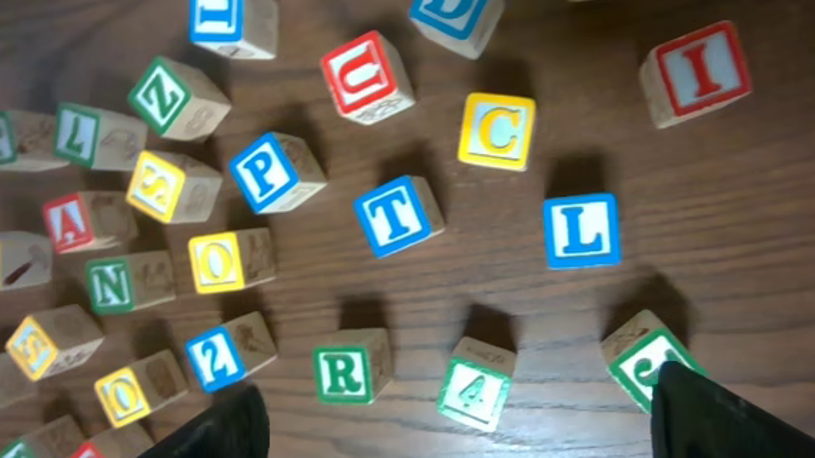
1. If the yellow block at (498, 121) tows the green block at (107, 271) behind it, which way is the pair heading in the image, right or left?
right
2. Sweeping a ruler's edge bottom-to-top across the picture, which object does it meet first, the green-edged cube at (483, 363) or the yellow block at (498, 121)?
the green-edged cube
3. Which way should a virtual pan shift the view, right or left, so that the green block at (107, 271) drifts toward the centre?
left
